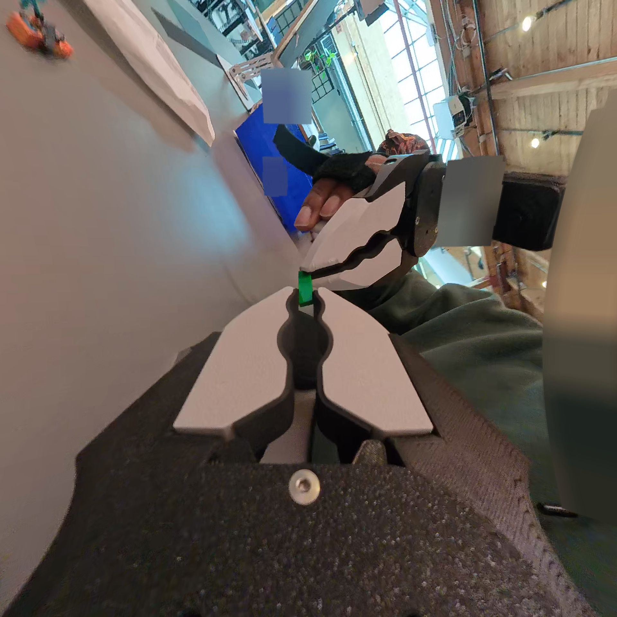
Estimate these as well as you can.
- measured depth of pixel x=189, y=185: 13 inches
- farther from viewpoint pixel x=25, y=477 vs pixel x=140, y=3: pixel x=140, y=3
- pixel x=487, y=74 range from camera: 142 inches
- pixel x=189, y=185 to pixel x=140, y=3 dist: 17 inches
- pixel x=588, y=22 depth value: 97 inches
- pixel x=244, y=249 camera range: 15 inches
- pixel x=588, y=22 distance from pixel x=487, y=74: 51 inches
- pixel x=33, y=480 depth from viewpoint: 4 inches
